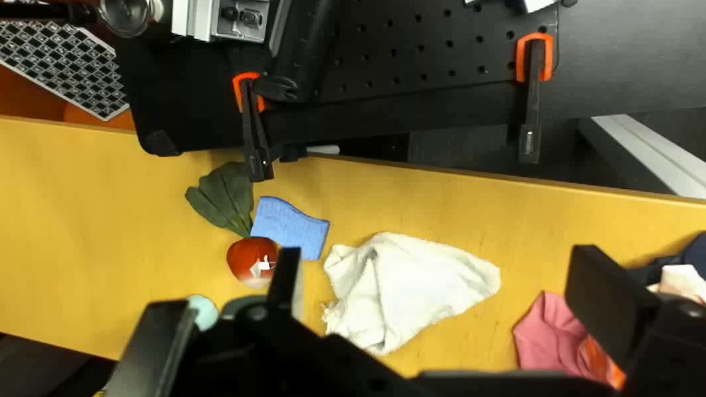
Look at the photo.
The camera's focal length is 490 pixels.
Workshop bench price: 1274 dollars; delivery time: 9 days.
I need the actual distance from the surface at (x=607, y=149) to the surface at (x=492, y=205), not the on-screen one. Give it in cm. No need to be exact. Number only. 45
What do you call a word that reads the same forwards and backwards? It is called a palindrome.
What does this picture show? It shows a view from above of a wooden surface with cloths and a few small colorful items, next to black equipment with orange-trimmed clamps.
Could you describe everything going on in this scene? A yellowish wooden surface holds a crumpled white cloth, a small blue item, a red round object that looks like a tomato, and something with dark green leaves. Pink and dark fabric lies at the right, partly behind black gripper parts along the bottom. Above the wooden surface is black equipment with a perforated panel and two orange-and-black clamps.
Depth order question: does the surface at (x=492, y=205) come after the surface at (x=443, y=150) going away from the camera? No
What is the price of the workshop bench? 1274 dollars
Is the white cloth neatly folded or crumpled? Crumpled
